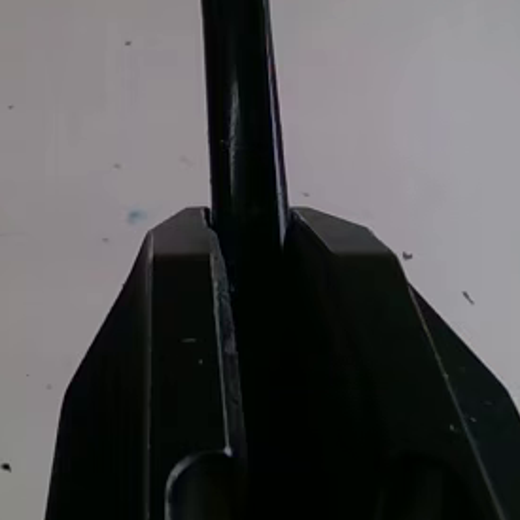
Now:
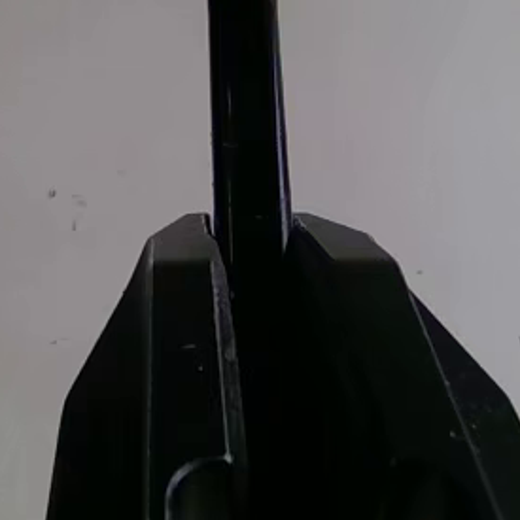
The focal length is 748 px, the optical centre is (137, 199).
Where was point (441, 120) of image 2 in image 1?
[301, 46]
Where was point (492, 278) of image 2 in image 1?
[353, 187]
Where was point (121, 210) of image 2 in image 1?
out of view
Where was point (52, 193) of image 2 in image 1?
out of view
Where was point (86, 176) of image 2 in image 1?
out of view
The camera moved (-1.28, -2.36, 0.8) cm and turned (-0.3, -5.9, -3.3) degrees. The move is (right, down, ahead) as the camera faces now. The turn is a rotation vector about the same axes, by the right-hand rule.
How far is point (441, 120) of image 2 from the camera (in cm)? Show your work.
Match in image 1: (301, 46)
Lens distortion: small
With the camera's turn undone = (301, 46) rotated by (0.3, 5.9, 3.3) degrees = (393, 50)
Shift in y = 50 − 120 = -70 px
Pixels from centre = 50 − 199 = -149 px
Depth = (focal length × move down − pixels from centre × move ahead) / shift = (748 × (-2.36) − (-149) × 0.8) / (-70) = (-1765.28 − (-119.2)) / (-70) = -1646.08 / (-70) = 23.5 cm
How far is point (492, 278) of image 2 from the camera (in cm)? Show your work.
Match in image 1: (353, 187)
Lens distortion: small
With the camera's turn undone = (353, 187) rotated by (0.3, 5.9, 3.3) degrees = (440, 198)
Shift in y = 198 − 278 = -80 px
Pixels from centre = 198 − 199 = -1 px
Depth = (focal length × move down − pixels from centre × move ahead) / shift = (748 × (-2.36) − (-1) × 0.8) / (-80) = (-1765.28 − (-0.8)) / (-80) = -1764.48 / (-80) = 22.1 cm
